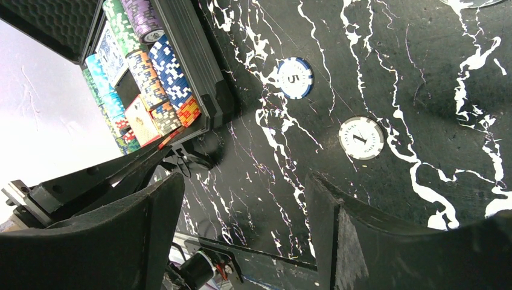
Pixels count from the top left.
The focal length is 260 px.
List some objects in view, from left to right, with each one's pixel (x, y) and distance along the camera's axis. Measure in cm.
green poker chip stack: [95, 92], 47.4 cm
light blue chip stack: [99, 77], 43.2 cm
light blue chip stack: [113, 104], 43.8 cm
green poker chip stack: [116, 15], 31.3 cm
purple poker chip stack: [145, 22], 27.9 cm
orange poker chip stack: [153, 95], 32.5 cm
blue poker chip stack: [170, 74], 28.7 cm
blue poker chip: [181, 82], 28.9 cm
orange poker chip stack: [189, 110], 29.4 cm
white poker chip: [294, 75], 25.0 cm
white poker chip: [361, 138], 22.8 cm

